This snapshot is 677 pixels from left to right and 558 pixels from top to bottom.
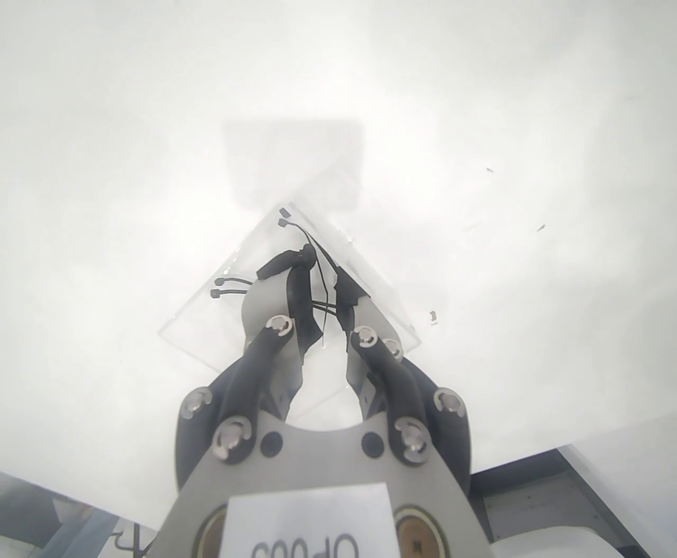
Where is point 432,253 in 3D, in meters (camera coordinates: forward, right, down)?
(0.140, 0.064, -0.014)

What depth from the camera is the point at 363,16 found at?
96 millimetres

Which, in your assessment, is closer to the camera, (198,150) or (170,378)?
(198,150)

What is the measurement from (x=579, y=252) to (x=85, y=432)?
1.403 ft

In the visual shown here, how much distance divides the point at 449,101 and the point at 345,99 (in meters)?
0.048

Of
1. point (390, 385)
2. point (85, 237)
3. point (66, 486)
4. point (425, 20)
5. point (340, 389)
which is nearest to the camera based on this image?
point (390, 385)

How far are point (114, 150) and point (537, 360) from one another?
299mm

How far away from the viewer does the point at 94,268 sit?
15.1 cm

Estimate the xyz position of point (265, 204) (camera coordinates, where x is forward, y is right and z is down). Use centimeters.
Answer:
(13.0, -3.3, -4.0)

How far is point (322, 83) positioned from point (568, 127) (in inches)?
4.61

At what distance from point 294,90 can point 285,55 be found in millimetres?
13

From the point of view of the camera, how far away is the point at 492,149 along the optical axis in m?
0.116

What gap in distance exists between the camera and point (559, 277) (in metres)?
0.145

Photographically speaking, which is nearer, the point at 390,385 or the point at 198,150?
the point at 390,385

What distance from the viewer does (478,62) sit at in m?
0.102

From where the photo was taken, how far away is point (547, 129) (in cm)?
11.2

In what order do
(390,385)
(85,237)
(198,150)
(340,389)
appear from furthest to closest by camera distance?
(340,389) → (85,237) → (198,150) → (390,385)

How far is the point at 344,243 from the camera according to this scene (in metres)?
0.138

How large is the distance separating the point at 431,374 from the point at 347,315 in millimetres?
118

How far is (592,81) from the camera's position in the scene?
0.103 m

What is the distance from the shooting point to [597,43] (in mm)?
98

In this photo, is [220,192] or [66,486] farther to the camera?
[66,486]

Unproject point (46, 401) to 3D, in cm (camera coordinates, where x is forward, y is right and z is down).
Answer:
(21.2, -25.2, 11.2)
